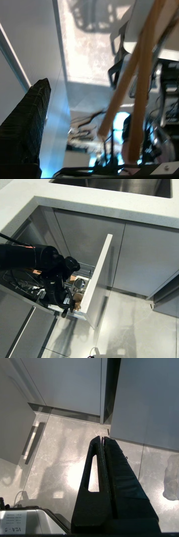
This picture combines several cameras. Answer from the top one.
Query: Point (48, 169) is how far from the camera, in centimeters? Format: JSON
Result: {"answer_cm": 87.5}
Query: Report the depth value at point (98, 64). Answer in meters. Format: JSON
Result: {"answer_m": 1.010}
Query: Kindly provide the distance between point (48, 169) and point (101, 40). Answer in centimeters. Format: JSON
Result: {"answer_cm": 73.8}
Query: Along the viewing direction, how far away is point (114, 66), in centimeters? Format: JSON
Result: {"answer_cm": 69.7}
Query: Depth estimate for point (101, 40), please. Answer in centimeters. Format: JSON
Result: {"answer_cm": 84.8}
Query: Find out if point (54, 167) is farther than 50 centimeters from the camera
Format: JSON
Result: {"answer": true}
